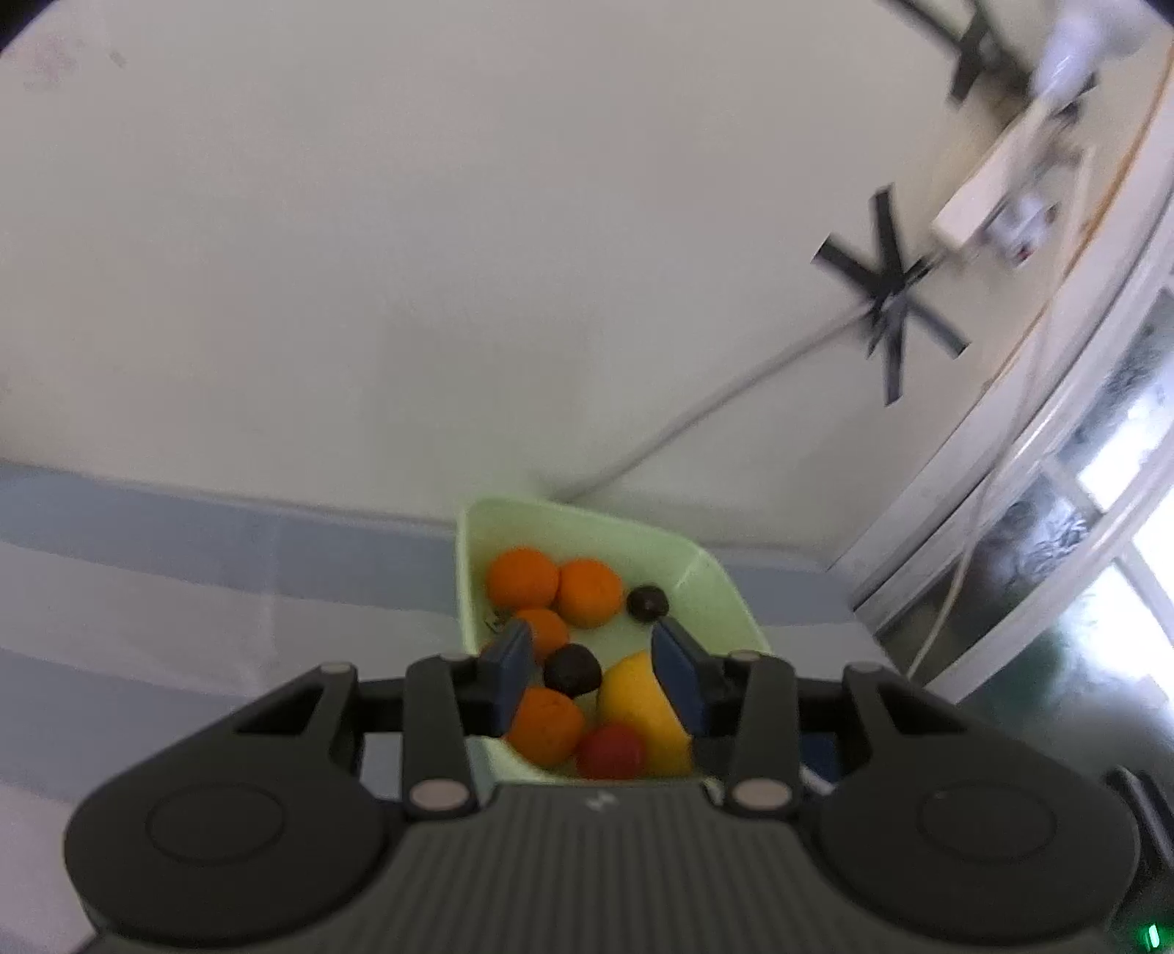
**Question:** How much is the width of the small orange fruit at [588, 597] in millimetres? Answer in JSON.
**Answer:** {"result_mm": 38}

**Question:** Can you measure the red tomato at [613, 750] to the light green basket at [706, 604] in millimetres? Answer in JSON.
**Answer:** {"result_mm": 142}

